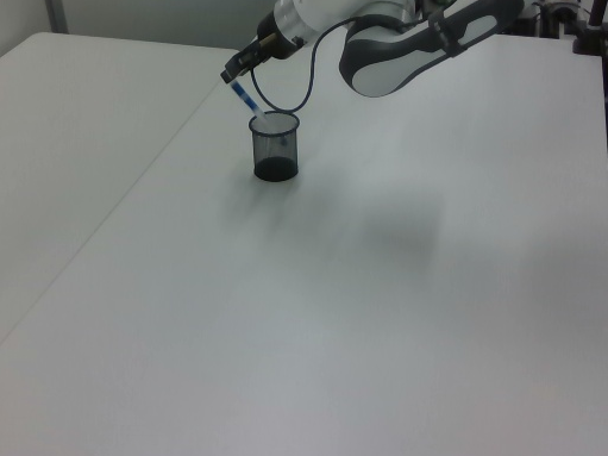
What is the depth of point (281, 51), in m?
1.143
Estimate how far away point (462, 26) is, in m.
0.941
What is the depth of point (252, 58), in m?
1.171
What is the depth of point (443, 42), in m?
0.963
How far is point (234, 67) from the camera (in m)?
1.180
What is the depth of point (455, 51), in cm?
97.7
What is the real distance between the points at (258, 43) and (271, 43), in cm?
2.6
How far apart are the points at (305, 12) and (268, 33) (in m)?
0.089
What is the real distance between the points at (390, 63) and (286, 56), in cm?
21.0
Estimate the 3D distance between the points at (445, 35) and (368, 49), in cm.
10.5
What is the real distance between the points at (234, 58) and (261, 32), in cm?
5.8
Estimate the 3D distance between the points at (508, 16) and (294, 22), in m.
0.302
